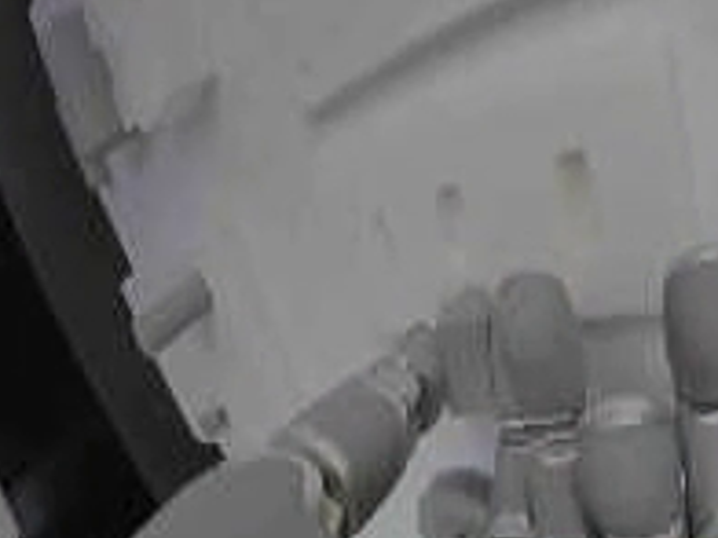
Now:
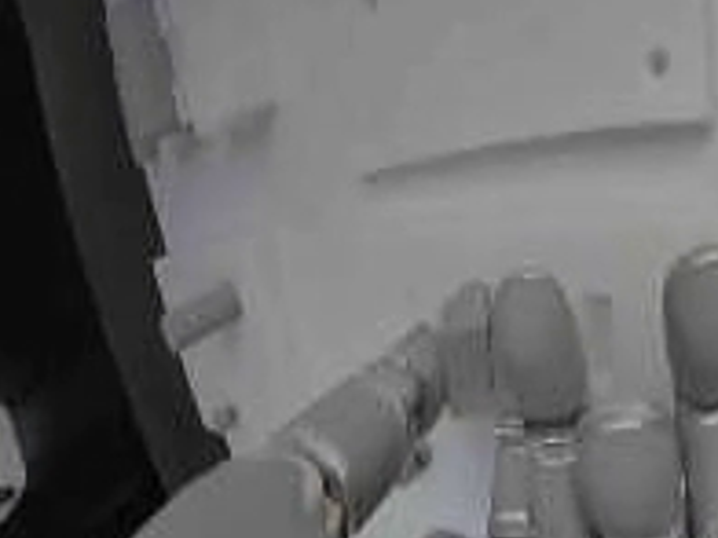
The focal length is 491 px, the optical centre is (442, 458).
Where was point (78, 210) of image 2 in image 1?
[43, 262]
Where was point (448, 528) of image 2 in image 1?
[464, 467]
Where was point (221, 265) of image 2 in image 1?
[185, 257]
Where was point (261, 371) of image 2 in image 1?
[242, 356]
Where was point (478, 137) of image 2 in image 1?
[421, 27]
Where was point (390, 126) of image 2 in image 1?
[331, 48]
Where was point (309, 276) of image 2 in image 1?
[274, 238]
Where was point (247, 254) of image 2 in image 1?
[210, 237]
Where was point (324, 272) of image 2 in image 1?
[288, 229]
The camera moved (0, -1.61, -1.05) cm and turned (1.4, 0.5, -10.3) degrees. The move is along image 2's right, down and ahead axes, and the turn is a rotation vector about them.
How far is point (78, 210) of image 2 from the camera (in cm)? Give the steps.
Same point in image 1: (43, 262)
Lens distortion: too large to triangulate
Estimated depth ~ 39.1 cm
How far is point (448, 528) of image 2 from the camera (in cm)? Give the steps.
Same point in image 1: (464, 467)
Lens distortion: too large to triangulate
Estimated depth ~ 20.7 cm
